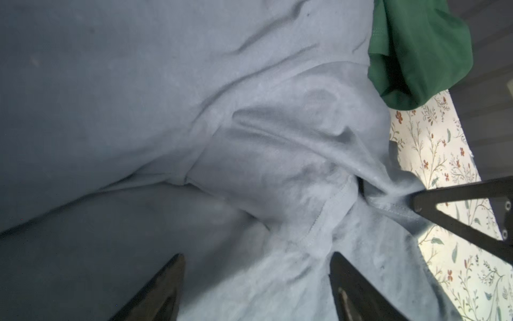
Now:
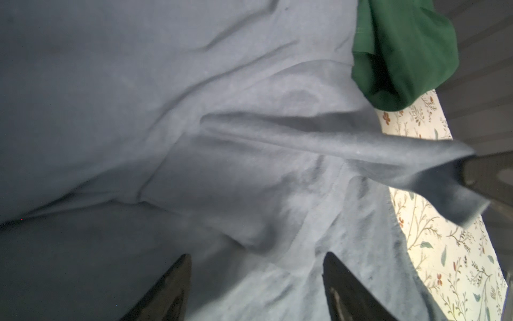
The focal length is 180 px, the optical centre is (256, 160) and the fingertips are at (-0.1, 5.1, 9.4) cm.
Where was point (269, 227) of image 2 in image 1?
[291, 212]
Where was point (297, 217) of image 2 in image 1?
[316, 204]
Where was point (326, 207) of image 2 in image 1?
[342, 197]
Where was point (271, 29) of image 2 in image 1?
[295, 33]
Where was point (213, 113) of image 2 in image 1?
[243, 109]
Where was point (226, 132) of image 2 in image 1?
[254, 127]
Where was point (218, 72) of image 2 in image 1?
[248, 73]
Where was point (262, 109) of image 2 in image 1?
[285, 105]
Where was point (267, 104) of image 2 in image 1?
[290, 102]
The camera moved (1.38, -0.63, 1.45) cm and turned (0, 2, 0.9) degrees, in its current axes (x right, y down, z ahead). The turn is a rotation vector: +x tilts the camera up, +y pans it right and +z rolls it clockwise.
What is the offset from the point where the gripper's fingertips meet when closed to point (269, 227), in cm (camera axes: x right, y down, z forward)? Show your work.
Same point in image 1: (291, 212)
Lens distortion: small
With the camera's turn undone = (291, 212) rotated by (0, -2, -0.9) degrees = (285, 211)
Shift in x = 285 - 269 = 16 px
Pixels from centre = 285 - 256 = 29 px
Depth = (focal length · move right - pixels from centre · move ahead) / shift = (180 · 1.38 - 29 · 1.45) / 16 = (248.4 - 42.05) / 16 = 206.35 / 16 = 12.9 cm
Right of the camera ≈ 0.9 cm
Down from the camera ≈ 4.4 cm
Offset = (right, down, depth) - fingertips = (0.9, 4.4, 12.9) - (-0.1, 5.1, 9.4) = (1.0, -0.7, 3.5) cm
Between the fingers? no
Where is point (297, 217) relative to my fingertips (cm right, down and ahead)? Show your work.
Same point in image 1: (316, 204)
Lens distortion: small
With the camera's turn undone = (316, 204) rotated by (0, -2, -0.9) degrees = (310, 203)
Shift in y = 203 - 217 = -14 px
Pixels from centre = 203 - 160 = 43 px
Depth = (focal length · move down - pixels from centre · move ahead) / shift = (180 · (-0.63) - 43 · 1.45) / (-14) = (-113.4 - 62.35) / (-14) = -175.75 / (-14) = 12.6 cm
Right of the camera ≈ 2.8 cm
Down from the camera ≈ 3.6 cm
Offset = (right, down, depth) - fingertips = (2.8, 3.6, 12.6) - (-0.1, 5.1, 9.4) = (2.9, -1.5, 3.2) cm
Between the fingers? no
